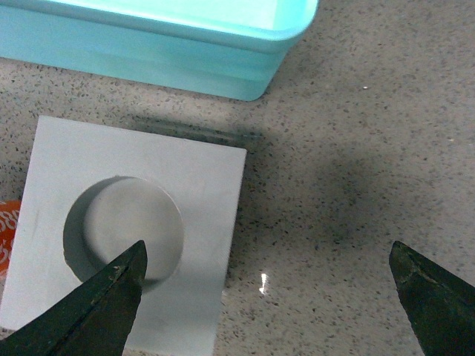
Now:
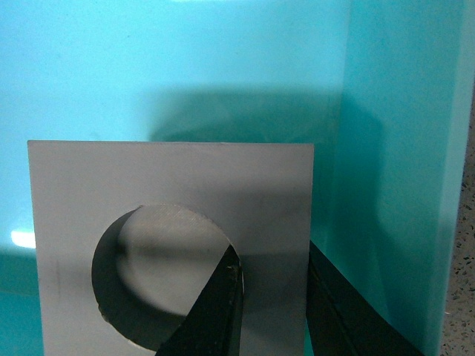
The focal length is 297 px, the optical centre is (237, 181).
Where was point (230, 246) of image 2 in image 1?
on the gripper
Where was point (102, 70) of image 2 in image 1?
out of view
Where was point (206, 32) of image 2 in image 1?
out of view
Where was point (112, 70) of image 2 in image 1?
out of view
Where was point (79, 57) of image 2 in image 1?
out of view
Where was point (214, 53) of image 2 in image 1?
out of view
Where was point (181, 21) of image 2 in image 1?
out of view
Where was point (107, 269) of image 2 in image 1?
on the gripper
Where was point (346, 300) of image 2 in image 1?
on the gripper
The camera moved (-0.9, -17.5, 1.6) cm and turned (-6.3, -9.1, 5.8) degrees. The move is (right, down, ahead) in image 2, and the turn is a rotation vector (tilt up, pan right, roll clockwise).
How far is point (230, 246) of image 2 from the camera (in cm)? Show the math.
In image 1: it moves with the camera, so can't triangulate
Depth ≈ 9.2 cm
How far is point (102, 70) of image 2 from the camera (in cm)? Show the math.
In image 1: out of view, so can't triangulate
Depth ≈ 17.9 cm
